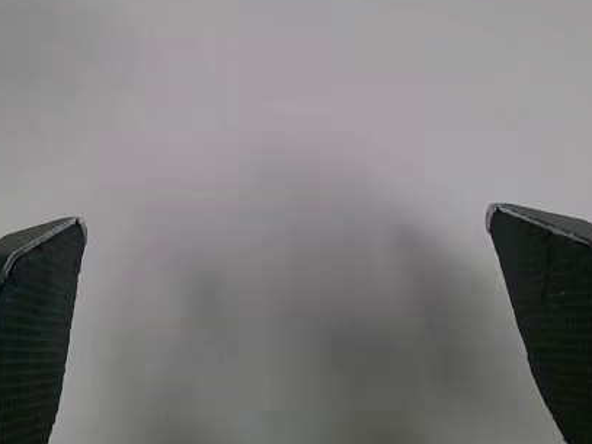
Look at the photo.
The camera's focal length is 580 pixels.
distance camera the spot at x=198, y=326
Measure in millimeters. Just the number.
135

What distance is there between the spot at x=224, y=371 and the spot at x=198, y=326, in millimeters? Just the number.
12

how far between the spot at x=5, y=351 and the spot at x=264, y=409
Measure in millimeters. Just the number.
74

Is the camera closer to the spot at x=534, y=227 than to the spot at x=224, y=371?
Yes

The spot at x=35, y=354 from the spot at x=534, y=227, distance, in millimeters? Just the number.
74

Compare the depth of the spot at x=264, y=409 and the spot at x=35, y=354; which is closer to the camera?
spot at x=35, y=354

